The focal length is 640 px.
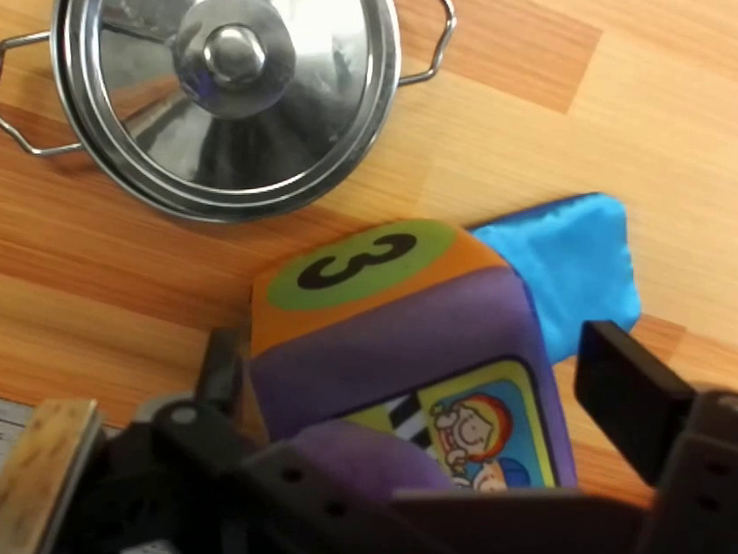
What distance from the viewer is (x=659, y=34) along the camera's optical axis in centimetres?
24.9

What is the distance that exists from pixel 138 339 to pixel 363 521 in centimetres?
19.3

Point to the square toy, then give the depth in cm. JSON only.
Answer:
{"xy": [364, 337], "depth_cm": 16.9}

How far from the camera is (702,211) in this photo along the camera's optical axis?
0.891 feet

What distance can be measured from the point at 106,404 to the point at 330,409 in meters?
0.134

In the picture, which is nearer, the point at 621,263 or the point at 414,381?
the point at 414,381

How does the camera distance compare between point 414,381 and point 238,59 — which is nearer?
point 414,381

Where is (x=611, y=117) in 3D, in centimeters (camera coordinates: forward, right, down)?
(25.5, 9.2, -6.1)

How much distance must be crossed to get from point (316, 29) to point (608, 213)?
13.2 centimetres

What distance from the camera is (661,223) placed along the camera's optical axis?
0.271 meters

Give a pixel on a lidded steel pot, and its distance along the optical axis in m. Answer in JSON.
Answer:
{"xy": [233, 84], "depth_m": 0.195}

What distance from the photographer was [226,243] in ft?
0.802

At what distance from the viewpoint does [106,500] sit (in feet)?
0.331

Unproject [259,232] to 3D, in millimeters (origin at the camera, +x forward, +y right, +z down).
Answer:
(245, -43, -17)

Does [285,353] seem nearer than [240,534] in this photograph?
No

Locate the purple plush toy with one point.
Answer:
[364,459]

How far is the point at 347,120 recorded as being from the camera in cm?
20.7

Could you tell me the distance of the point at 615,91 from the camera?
0.827 ft

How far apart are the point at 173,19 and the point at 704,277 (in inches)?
9.09

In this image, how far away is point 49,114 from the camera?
220 millimetres
